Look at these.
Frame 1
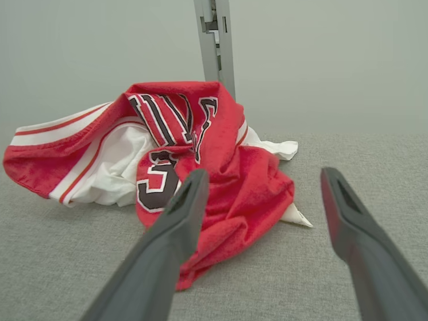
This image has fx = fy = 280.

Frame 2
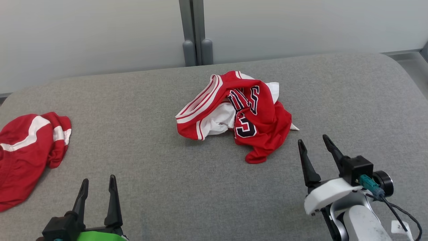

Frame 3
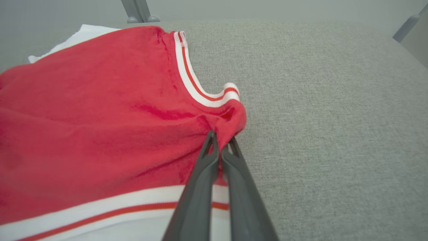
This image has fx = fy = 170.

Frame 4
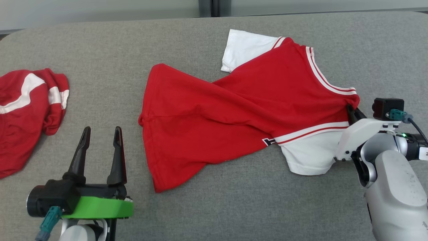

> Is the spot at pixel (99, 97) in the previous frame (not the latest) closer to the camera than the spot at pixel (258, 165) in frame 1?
yes
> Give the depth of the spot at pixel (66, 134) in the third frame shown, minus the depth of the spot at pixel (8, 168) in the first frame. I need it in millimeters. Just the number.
-145
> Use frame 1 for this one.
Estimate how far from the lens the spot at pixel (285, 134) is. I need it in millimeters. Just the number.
420
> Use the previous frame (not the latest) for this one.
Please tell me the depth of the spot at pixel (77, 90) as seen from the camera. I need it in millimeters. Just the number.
152
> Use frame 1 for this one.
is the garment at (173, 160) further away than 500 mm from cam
no
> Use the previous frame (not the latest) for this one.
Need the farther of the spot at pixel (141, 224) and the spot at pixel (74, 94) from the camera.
spot at pixel (74, 94)
